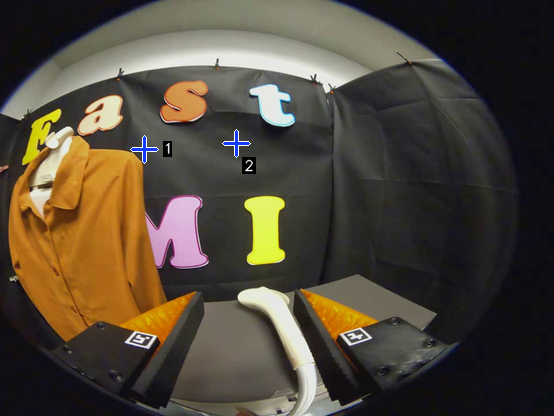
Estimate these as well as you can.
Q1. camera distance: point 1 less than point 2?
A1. Yes

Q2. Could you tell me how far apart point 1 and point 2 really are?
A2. Approx. 14.6 inches

